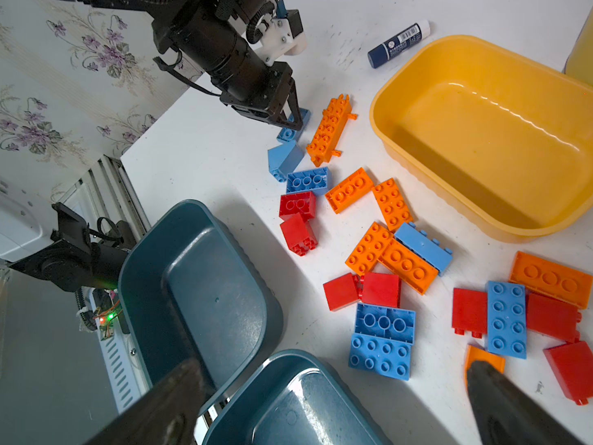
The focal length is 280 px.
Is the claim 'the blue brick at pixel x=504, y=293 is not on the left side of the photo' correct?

Yes

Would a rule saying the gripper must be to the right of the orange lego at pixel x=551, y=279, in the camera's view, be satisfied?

No

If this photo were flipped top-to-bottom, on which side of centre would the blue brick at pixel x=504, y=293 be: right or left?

Right

